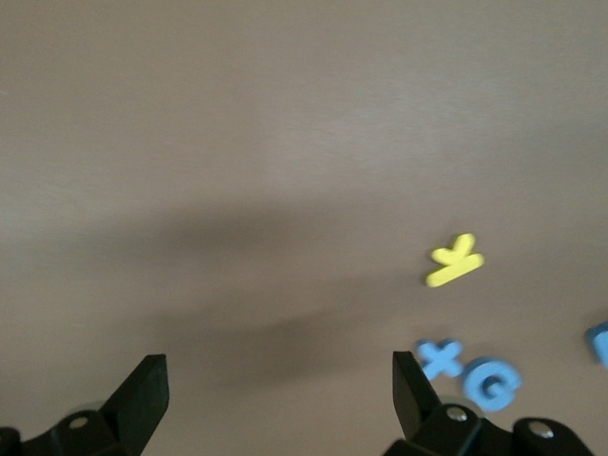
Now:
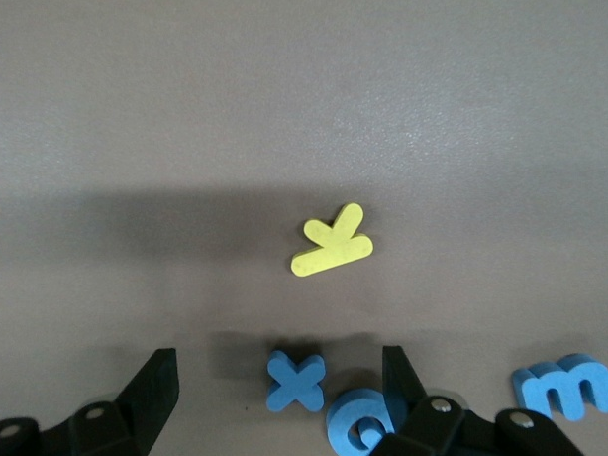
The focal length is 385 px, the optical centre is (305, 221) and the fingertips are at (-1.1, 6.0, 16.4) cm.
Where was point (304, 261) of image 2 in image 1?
[435, 276]
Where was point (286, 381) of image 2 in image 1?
[432, 358]
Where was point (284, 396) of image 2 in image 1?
[433, 368]
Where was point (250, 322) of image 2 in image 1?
[401, 322]
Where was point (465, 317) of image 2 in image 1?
[548, 298]
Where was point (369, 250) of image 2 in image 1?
[481, 262]
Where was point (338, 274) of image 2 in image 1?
[458, 281]
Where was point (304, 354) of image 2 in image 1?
[441, 338]
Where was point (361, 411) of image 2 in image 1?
[487, 372]
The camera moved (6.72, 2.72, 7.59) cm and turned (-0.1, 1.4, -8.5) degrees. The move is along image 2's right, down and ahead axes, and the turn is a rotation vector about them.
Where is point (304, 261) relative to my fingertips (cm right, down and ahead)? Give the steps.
In image 1: (435, 276)
Lens distortion: small
With the camera's turn undone = (435, 276) rotated by (0.1, -1.4, 8.5) degrees = (415, 293)
Disparity in x = 415 - 304 = 111 px
Pixels from centre = 415 - 305 = 110 px
Depth = (focal length · move right - pixels from centre · move ahead) / disparity = (385 · 6.72 - 110 · 7.59) / 111 = (2587.2 - 834.9) / 111 = 1752.3 / 111 = 15.8 cm
Right of the camera = (x - centre x) · depth / focal length = (304 - 305) · 15.8 / 385 = 0.0 cm
Down from the camera = (y - centre y) · depth / focal length = (261 - 221) · 15.8 / 385 = 1.6 cm
Offset = (right, down, depth) - fingertips = (0.0, 1.6, 15.8) - (-1.1, 6.0, 16.4) = (1.1, -4.4, -0.6) cm
Between the fingers? no
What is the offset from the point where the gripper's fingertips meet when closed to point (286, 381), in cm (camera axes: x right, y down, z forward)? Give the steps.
In image 1: (432, 358)
Lens distortion: small
With the camera's turn undone = (432, 358) rotated by (0.1, -1.4, 8.5) degrees = (400, 373)
Disparity in x = 400 - 286 = 114 px
Pixels from centre = 400 - 305 = 95 px
Depth = (focal length · move right - pixels from centre · move ahead) / disparity = (385 · 6.72 - 95 · 7.59) / 114 = (2587.2 - 721.05) / 114 = 1866.15 / 114 = 16.4 cm
Right of the camera = (x - centre x) · depth / focal length = (286 - 305) · 16.4 / 385 = -0.8 cm
Down from the camera = (y - centre y) · depth / focal length = (381 - 221) · 16.4 / 385 = 6.8 cm
Offset = (right, down, depth) - fingertips = (-0.8, 6.8, 16.4) - (-1.1, 6.0, 16.4) = (0.3, 0.8, 0.0) cm
Between the fingers? yes
